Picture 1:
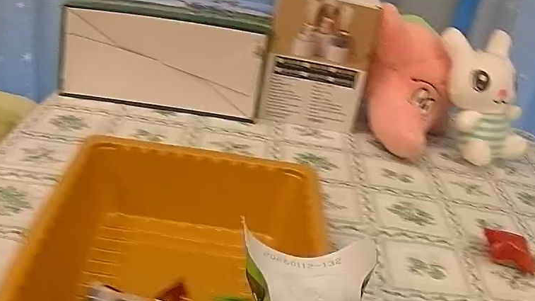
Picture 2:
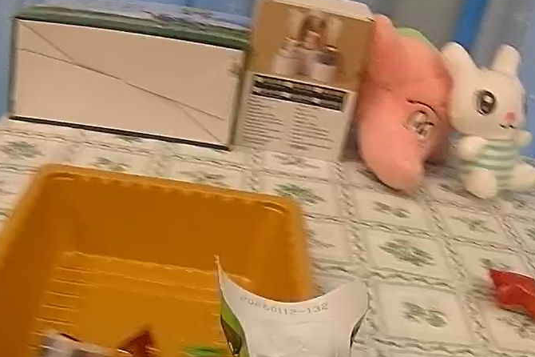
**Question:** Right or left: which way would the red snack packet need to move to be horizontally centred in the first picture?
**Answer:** left

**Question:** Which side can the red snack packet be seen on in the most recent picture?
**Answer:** right

